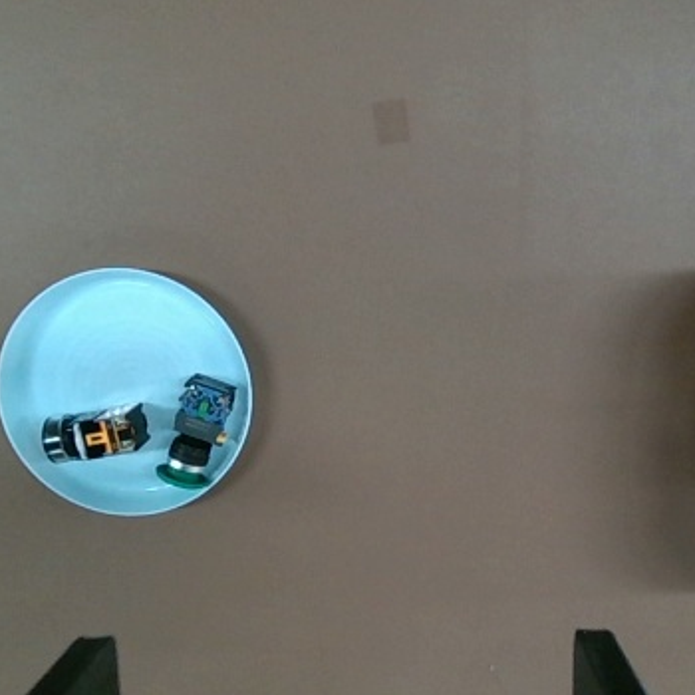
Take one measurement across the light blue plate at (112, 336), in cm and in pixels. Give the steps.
Actual span ≈ 18.4 cm
Edge pixels: (124, 269), (124, 515)
Span in pixels = 515 - 269 = 246 px
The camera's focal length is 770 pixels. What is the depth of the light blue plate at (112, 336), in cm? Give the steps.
Depth = focal length * actual span / span in pixels = 770 * 18.4 / 246 = 57.6 cm
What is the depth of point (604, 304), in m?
0.566
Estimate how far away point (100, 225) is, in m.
0.550
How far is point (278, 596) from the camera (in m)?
0.604
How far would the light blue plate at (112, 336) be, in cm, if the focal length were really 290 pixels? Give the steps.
Depth = focal length * actual span / span in pixels = 290 * 18.4 / 246 = 21.7 cm
